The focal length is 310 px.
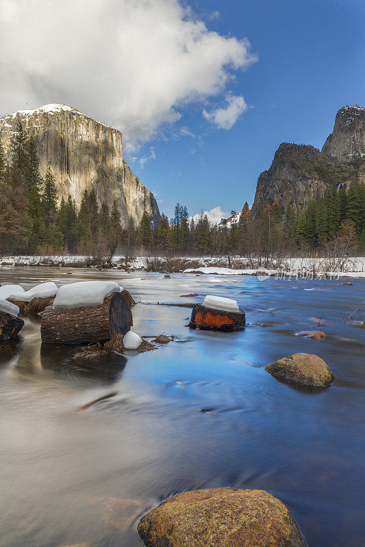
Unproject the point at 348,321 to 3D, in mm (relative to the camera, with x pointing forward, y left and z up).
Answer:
(9367, -5092, -1456)

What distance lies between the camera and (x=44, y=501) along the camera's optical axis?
1.91m

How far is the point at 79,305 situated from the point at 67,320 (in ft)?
1.12

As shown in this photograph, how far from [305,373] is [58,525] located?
347cm

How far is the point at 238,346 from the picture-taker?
20.5 ft

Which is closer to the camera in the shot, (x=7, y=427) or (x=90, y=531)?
(x=90, y=531)

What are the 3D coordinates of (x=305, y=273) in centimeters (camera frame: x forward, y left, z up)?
(3231, -1301, -4)

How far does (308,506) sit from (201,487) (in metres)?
0.69

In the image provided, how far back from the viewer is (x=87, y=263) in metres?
42.3

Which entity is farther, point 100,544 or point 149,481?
point 149,481

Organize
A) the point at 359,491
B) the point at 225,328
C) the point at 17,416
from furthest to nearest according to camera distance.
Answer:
the point at 225,328 → the point at 17,416 → the point at 359,491

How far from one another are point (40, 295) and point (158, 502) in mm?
7731

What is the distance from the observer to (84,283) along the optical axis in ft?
19.0

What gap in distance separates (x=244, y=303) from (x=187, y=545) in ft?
39.8

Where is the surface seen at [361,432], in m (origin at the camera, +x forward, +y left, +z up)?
(2.93, -1.72, -1.52)

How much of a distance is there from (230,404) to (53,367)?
272cm

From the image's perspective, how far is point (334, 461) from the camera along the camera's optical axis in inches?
96.0

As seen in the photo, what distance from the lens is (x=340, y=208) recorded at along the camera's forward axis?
228ft

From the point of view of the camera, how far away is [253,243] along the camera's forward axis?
40344mm

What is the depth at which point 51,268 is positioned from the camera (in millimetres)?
39062

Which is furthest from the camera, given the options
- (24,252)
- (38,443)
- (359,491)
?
(24,252)

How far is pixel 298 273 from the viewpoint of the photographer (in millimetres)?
32875

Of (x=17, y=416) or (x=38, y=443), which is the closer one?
(x=38, y=443)
